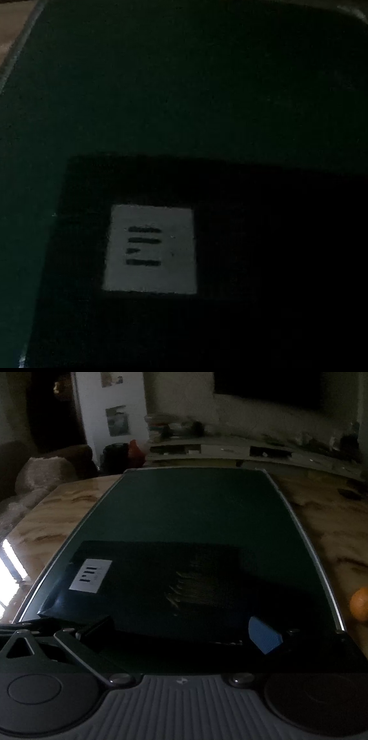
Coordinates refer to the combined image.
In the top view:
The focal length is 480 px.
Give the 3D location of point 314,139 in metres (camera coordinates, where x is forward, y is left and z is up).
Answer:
(0.469, -0.130, 0.046)

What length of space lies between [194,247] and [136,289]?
0.141 feet

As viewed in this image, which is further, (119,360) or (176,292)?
(176,292)

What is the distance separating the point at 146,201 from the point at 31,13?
52.6cm

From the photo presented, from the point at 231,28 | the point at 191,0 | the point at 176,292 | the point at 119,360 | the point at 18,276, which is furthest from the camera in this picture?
the point at 191,0

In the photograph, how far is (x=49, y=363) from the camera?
0.670 ft

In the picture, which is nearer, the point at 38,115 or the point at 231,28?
the point at 38,115

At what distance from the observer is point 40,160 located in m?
0.410

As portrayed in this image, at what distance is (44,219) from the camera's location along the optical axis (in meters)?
0.355

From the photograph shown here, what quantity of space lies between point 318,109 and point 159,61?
0.195m

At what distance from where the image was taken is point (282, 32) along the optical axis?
0.681 metres

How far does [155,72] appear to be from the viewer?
21.55 inches

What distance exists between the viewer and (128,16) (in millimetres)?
681

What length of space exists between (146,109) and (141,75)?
75 mm

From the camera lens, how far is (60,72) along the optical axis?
53.6 centimetres

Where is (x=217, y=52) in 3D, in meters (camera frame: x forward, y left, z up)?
(0.602, -0.046, 0.169)

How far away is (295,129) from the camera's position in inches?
18.88
